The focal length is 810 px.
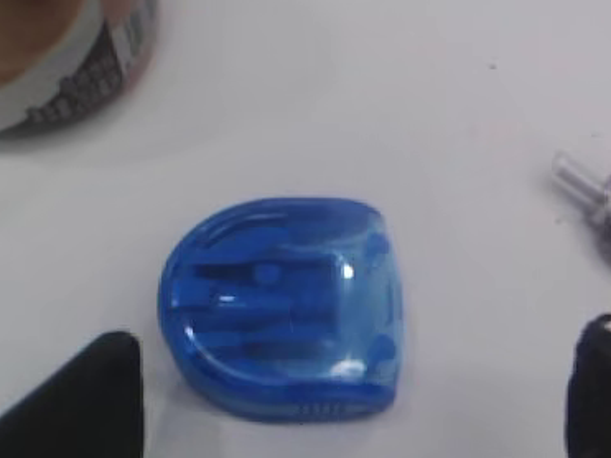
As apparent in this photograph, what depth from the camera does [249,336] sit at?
133 millimetres

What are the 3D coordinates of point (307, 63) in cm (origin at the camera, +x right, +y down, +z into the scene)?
(0.0, -3.6, 17.3)

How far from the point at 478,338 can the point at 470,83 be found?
0.06m

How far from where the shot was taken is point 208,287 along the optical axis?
13.5cm

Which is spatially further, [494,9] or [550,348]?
[494,9]

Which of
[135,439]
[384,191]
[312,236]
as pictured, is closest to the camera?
[135,439]

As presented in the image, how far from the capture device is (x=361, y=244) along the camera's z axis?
0.460ft

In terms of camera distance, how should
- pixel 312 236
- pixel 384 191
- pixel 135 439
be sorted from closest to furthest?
pixel 135 439, pixel 312 236, pixel 384 191

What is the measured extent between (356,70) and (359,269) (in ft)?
0.18

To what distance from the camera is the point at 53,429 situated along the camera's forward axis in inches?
3.63

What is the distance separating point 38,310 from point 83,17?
53mm

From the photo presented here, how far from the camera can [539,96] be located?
17.2 cm

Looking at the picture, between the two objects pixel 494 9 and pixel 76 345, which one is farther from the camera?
pixel 494 9

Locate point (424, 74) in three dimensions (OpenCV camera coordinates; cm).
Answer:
(2.6, -3.3, 17.3)

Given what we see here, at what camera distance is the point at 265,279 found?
13.7 centimetres

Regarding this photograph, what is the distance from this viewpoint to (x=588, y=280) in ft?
0.51

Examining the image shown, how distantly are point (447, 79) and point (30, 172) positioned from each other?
8.8 centimetres

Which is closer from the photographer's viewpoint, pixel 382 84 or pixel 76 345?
pixel 76 345

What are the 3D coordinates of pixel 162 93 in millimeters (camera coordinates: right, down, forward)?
(-30, -28, 169)

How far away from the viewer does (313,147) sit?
0.17 metres

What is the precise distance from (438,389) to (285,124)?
0.06 metres

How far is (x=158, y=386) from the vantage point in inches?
5.74

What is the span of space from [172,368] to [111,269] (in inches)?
0.87
